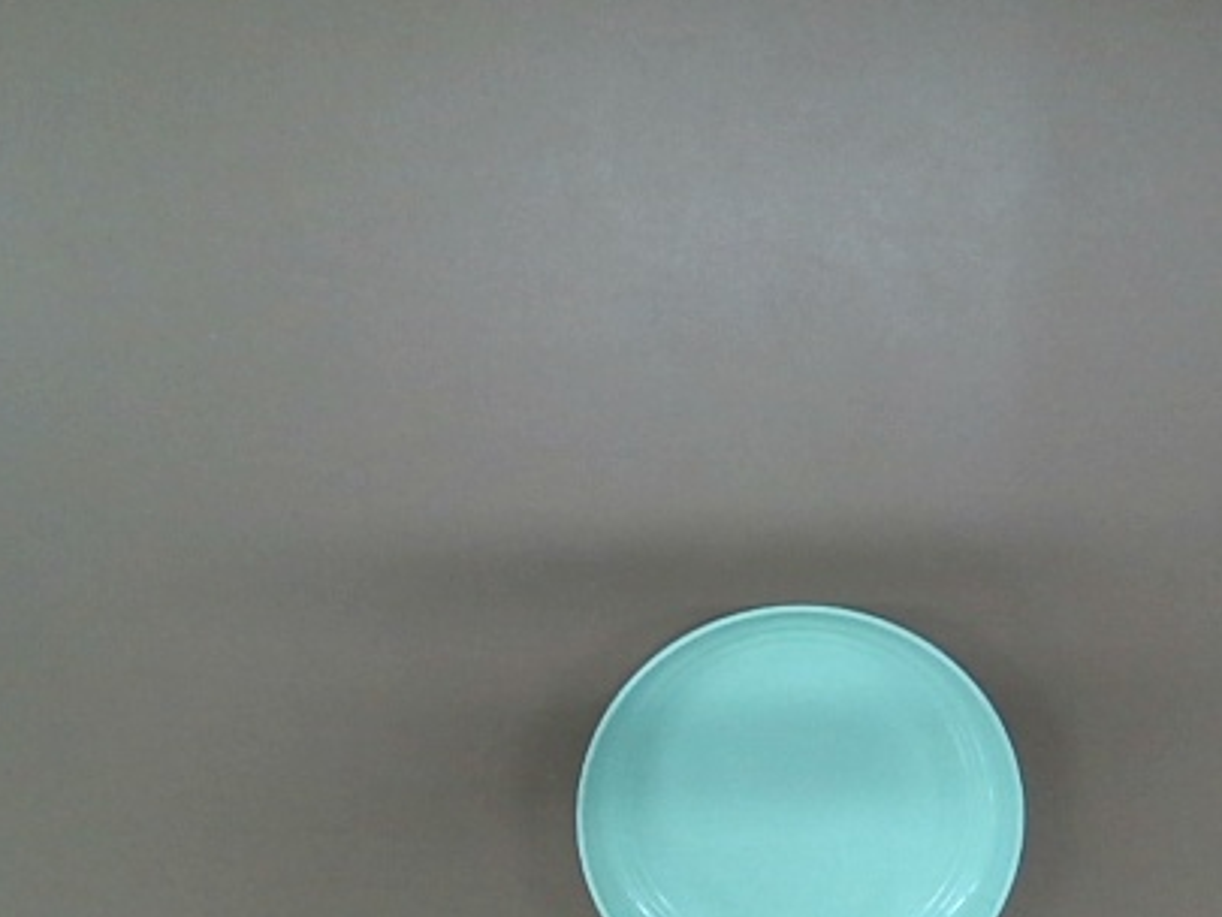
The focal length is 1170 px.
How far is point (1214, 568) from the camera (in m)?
0.528
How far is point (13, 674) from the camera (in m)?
0.537
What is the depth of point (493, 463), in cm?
52.2
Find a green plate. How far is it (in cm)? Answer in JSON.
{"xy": [804, 782], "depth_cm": 53.8}
